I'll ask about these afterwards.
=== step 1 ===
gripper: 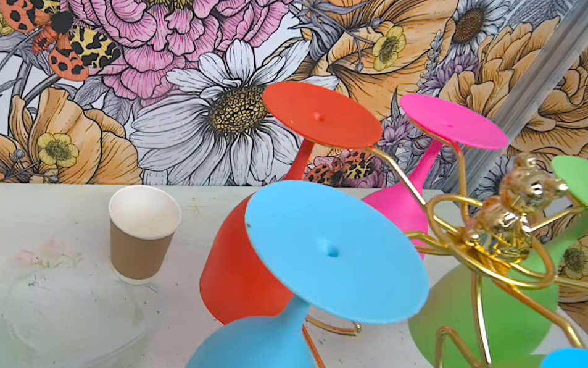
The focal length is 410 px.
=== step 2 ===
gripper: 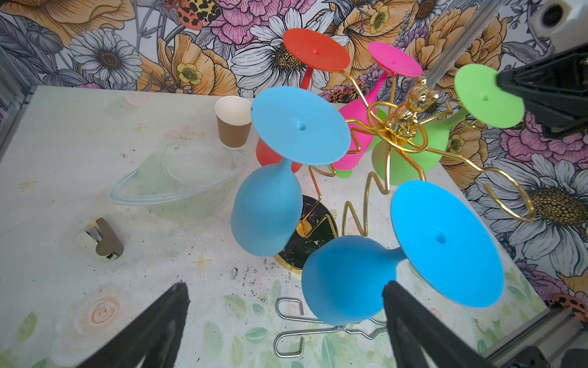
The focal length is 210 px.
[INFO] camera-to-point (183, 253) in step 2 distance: 14.2in
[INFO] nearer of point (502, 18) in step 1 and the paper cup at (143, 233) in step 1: the paper cup at (143, 233) in step 1
